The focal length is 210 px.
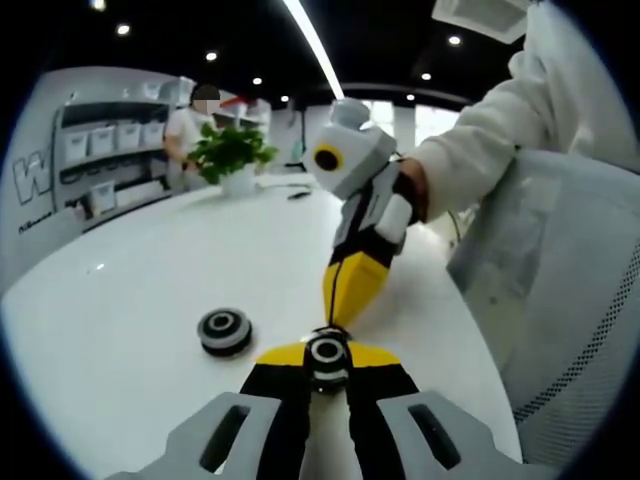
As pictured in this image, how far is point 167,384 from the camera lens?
9.3 centimetres

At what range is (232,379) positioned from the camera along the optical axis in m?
0.112

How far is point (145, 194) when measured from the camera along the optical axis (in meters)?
1.722

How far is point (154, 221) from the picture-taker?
49.4 centimetres

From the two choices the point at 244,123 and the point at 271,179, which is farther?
the point at 244,123

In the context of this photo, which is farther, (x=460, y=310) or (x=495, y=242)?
(x=495, y=242)

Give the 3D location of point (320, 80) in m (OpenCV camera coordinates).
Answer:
(-0.099, -3.725, 3.748)

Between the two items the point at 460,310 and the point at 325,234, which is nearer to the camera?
the point at 460,310

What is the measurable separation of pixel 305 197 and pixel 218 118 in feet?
10.417

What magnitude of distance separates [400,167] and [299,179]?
3.776ft

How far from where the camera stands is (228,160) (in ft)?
2.222

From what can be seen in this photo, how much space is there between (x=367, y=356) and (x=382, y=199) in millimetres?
108

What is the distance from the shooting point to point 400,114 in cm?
438.5

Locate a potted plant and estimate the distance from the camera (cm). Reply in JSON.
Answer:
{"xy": [232, 155], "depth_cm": 67.2}

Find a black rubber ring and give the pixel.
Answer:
[327, 353]

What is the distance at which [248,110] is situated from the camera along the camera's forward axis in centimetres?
332.0

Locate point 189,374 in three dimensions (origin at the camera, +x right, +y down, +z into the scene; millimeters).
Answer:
(-96, 91, 107)

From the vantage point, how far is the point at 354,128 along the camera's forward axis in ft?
0.542

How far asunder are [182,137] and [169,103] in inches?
46.90
